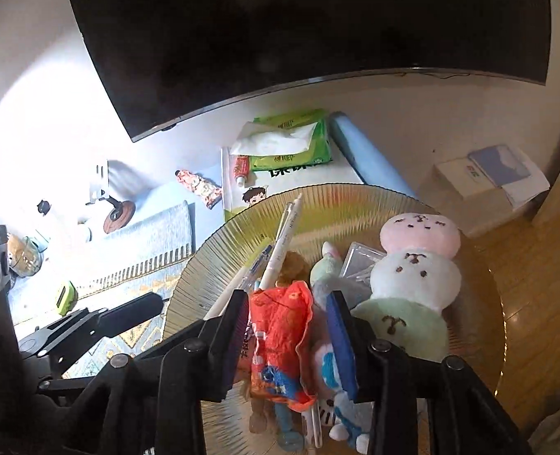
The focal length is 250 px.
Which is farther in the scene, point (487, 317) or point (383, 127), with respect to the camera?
point (383, 127)

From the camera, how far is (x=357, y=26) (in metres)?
0.248

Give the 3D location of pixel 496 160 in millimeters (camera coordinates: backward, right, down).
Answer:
(-549, 663, -211)

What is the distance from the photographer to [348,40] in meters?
0.264

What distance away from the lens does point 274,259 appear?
0.655ft

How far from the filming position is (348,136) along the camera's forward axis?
365 millimetres

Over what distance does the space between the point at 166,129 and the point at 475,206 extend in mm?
764

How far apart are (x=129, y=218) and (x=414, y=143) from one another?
0.678 meters

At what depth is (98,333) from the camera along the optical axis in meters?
0.134

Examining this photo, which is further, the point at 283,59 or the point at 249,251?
the point at 283,59

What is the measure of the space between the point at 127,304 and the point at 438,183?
2.591 ft

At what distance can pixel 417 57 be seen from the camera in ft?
0.930

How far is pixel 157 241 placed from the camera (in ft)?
1.310

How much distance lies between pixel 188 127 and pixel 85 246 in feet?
1.086

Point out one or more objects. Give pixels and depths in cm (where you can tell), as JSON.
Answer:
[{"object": "ribbed amber glass bowl", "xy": [484, 280]}, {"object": "red snack packet", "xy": [282, 338], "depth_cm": 14.2}]

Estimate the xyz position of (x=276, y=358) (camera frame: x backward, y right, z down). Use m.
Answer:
(-0.139, -0.003, 0.079)

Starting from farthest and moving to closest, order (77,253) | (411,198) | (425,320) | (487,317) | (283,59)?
(77,253), (283,59), (411,198), (487,317), (425,320)

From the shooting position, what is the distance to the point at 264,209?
0.241 m
